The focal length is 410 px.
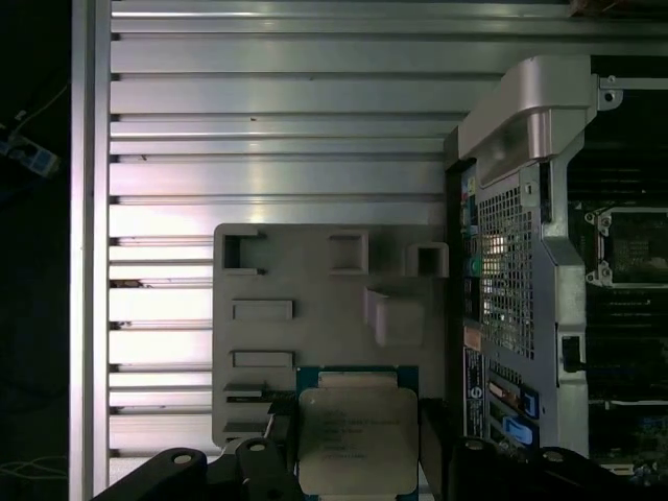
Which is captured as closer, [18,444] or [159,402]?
[159,402]

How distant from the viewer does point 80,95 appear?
1.277ft

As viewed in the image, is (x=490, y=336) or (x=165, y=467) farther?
(x=490, y=336)

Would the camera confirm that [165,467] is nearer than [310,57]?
Yes

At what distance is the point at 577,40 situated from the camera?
0.405 meters

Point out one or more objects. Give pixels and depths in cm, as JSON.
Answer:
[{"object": "grey holder tray", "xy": [324, 312], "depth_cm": 38.5}, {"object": "cpu", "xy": [358, 440], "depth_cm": 14.2}]

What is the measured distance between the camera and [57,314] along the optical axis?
3.892 feet

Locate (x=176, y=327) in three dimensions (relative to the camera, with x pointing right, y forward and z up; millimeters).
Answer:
(-148, 388, -68)

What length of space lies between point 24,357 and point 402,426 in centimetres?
141.0

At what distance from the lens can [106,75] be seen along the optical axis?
391mm

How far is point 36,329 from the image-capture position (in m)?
1.184

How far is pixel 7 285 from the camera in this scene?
118.3 centimetres

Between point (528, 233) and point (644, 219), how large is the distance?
0.682ft

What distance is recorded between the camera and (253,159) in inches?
15.52

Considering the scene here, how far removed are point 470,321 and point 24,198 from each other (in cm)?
133.2

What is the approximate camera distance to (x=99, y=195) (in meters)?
0.389

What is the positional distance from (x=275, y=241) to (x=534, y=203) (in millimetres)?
225

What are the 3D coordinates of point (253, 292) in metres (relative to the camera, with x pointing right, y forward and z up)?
(-0.075, 0.384, -0.034)
